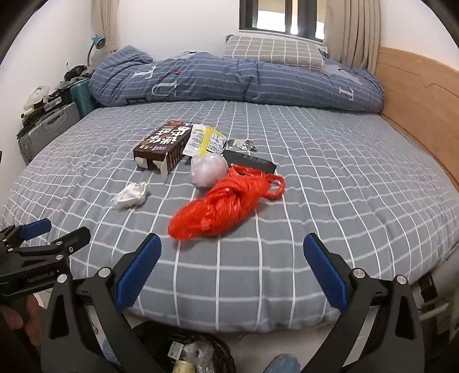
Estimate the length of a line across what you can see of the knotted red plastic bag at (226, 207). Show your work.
Physical size ~ 5.5 cm
Opposite edges: (213, 186), (237, 223)
Size in the image = sqrt((237 - 213)**2 + (223 - 186)**2) = 44 px
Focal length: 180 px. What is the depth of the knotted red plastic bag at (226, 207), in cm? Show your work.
Distance from the camera = focal length * physical size / size in the image = 180 * 5.5 / 44 = 22.5 cm
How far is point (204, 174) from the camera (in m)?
0.251
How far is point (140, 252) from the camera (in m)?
0.082
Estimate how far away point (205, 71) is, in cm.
69.9
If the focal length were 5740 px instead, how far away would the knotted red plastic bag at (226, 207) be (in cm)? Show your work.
Distance from the camera = focal length * physical size / size in the image = 5740 * 5.5 / 44 = 717.5 cm
